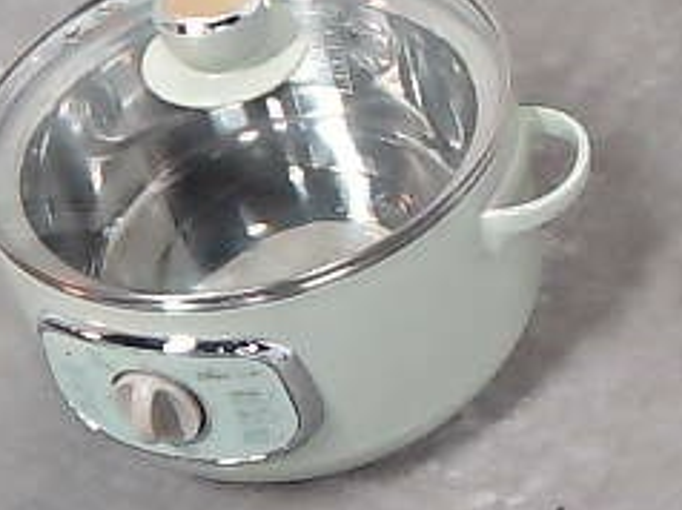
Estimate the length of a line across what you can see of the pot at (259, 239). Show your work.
Real span ≈ 22.3 cm
Edge pixels: (29, 326), (514, 98)
Span in pixels = √((514 - 29)² + (326 - 98)²) = 536 px
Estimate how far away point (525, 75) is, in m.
0.759
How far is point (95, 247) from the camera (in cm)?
60.7
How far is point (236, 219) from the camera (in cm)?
65.5
